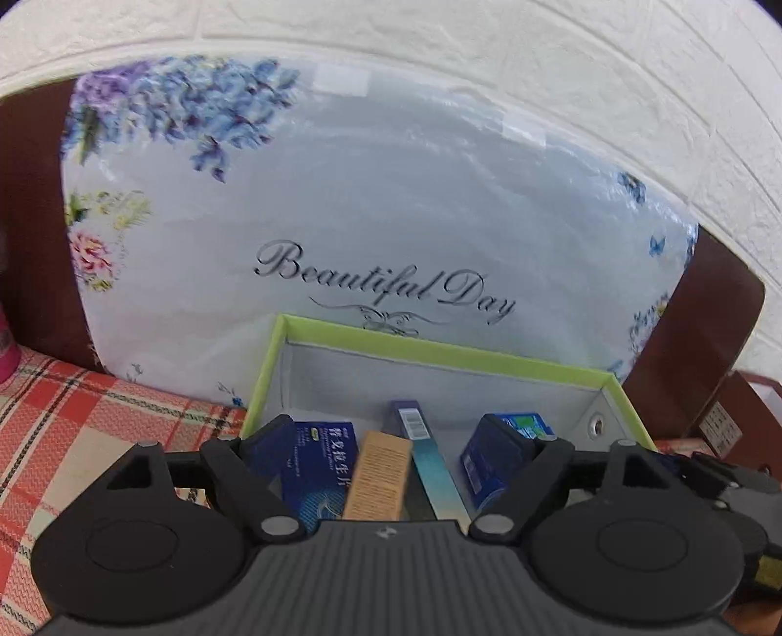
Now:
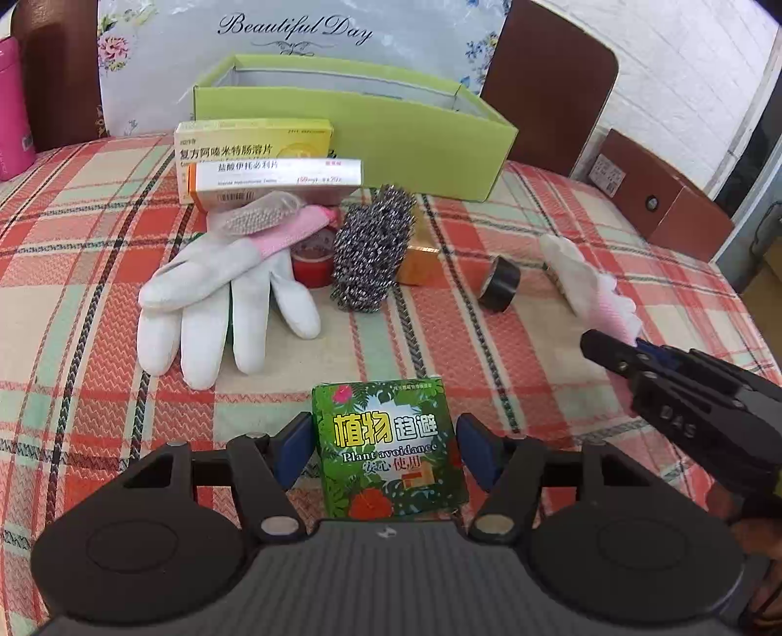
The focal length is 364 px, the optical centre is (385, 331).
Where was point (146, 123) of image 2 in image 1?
[154, 374]
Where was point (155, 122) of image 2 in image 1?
[166, 378]
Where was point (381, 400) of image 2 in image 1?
out of view
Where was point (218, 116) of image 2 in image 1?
hidden
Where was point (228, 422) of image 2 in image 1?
out of view
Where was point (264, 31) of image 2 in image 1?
[337, 284]
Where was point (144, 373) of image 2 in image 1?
out of view
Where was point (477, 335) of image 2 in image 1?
out of view
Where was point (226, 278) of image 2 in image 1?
out of view
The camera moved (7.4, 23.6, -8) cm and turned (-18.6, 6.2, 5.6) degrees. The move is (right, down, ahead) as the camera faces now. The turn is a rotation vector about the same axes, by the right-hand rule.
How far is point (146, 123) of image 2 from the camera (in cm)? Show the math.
Same point in image 1: (154, 374)
Lens distortion: too large to triangulate
Depth ~ 32.8 cm
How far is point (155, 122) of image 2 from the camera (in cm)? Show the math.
Same point in image 1: (166, 378)
Lens distortion: too large to triangulate
Depth ~ 33.1 cm
